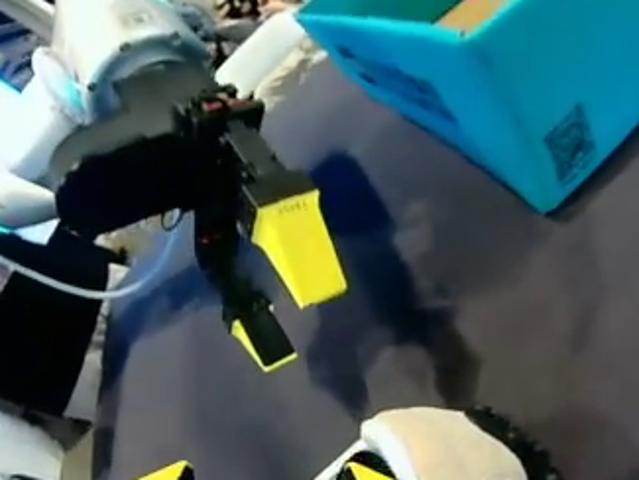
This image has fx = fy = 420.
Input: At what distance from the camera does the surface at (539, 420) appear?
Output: It's roughly 19.1cm from the lens.
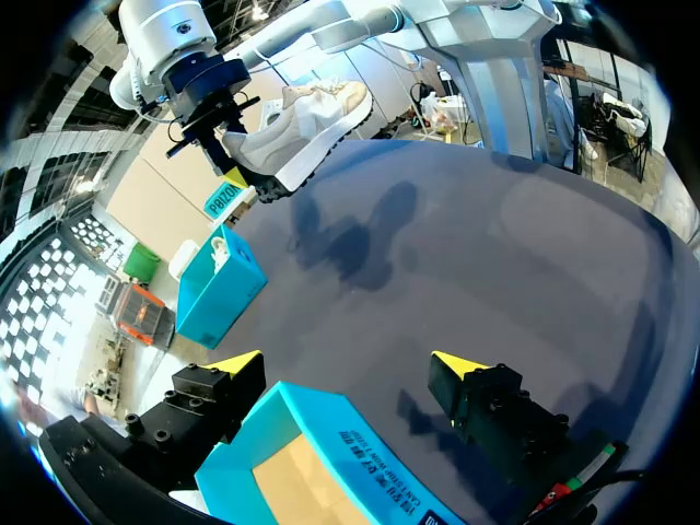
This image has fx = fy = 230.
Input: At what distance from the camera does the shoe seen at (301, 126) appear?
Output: It's roughly 24.8cm from the lens.
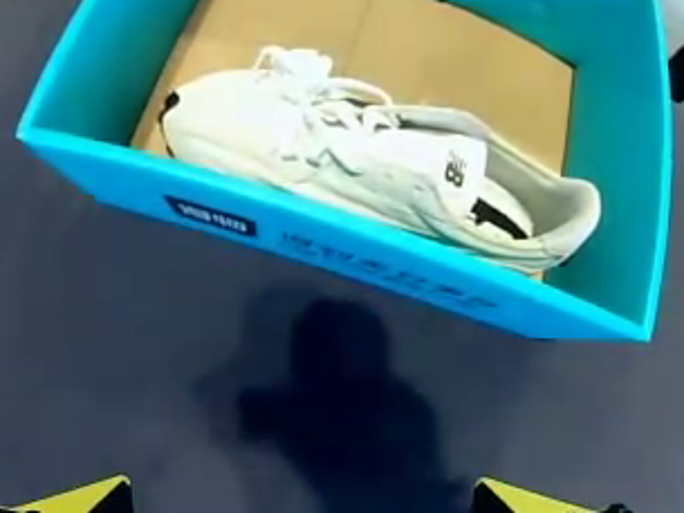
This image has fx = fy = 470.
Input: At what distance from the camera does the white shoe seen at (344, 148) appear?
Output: It's roughly 25.9cm from the lens.
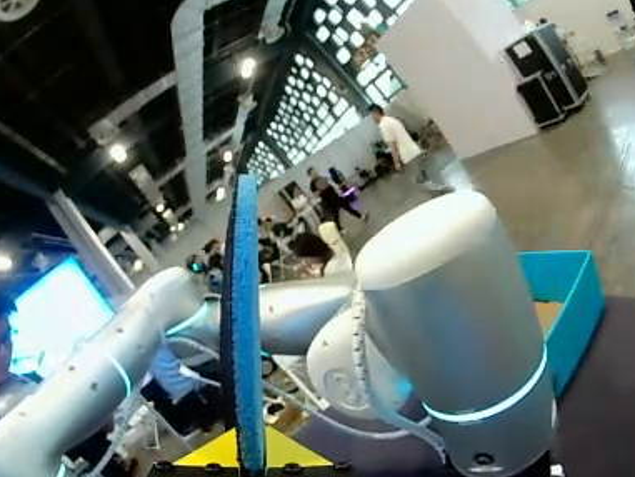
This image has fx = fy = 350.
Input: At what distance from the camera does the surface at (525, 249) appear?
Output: It's roughly 243.7cm from the lens.
